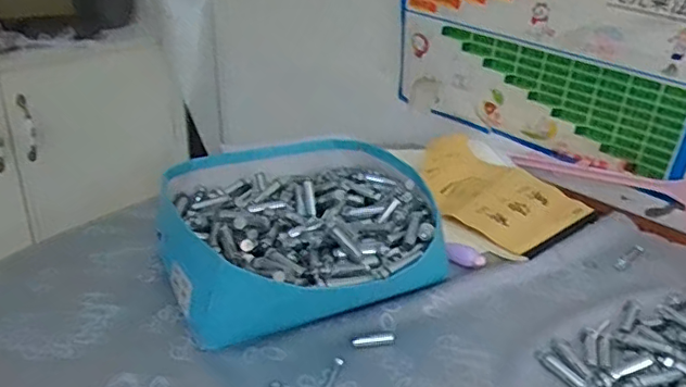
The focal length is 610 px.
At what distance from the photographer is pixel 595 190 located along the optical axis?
881mm

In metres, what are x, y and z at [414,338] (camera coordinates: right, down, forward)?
(0.069, 0.140, 0.592)

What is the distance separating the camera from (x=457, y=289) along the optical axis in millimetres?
658

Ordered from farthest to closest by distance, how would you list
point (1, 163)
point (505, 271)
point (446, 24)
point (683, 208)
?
point (1, 163) > point (446, 24) > point (683, 208) > point (505, 271)

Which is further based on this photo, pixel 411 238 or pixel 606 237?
pixel 606 237

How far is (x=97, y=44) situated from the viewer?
1298 millimetres

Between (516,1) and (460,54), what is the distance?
0.123m

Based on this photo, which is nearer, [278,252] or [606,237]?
[278,252]

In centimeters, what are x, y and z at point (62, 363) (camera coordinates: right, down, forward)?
(-24.7, 15.0, 53.9)

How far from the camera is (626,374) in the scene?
545 mm

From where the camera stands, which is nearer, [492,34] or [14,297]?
[14,297]

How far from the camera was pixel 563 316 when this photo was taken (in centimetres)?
62.5

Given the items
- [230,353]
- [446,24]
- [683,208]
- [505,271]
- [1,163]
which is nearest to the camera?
[230,353]

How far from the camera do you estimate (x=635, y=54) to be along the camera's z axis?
0.772 metres

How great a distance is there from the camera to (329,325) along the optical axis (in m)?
0.601

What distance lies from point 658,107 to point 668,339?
1.072 feet

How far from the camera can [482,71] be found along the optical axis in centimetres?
92.0

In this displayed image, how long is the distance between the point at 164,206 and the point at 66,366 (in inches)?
8.34

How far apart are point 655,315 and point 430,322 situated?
0.232 metres

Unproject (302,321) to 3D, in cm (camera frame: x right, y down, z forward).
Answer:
(-4.0, 12.4, 59.5)

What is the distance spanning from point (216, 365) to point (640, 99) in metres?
0.619

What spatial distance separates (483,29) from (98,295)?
63.1 cm

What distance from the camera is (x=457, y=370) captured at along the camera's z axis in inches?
22.01
